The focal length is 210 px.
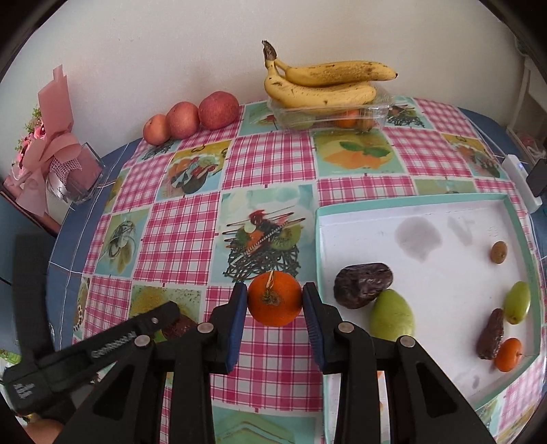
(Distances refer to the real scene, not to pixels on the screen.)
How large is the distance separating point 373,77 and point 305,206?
0.233 m

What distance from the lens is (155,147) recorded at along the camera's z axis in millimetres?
381

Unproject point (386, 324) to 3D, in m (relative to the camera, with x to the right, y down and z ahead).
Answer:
(0.084, 0.066, 0.128)

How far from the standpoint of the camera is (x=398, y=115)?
28.1 centimetres

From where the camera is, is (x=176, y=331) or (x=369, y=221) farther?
(x=369, y=221)

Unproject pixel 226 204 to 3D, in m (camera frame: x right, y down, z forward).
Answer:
(-0.056, -0.037, 0.251)

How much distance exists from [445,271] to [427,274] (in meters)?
0.025

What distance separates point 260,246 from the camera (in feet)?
0.717

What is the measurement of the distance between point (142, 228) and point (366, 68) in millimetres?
408

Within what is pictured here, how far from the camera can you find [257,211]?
0.781 ft

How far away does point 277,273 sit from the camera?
121mm

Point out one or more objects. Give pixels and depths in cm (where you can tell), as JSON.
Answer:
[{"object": "date", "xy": [492, 335]}, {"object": "glass vase", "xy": [74, 174]}, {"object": "white tray", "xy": [319, 239], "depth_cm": 17.8}, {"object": "dark brown fruit", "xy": [362, 285], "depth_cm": 14.6}, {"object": "green fruit", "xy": [518, 302]}, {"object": "green pear", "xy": [391, 316], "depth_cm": 12.8}]

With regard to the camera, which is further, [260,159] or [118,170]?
[118,170]

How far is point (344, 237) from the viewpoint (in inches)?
7.84

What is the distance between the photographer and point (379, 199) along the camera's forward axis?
0.181m

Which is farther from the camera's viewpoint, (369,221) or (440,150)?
(440,150)

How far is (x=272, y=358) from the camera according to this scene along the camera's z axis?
0.539 ft

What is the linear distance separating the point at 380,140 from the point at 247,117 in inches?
9.51
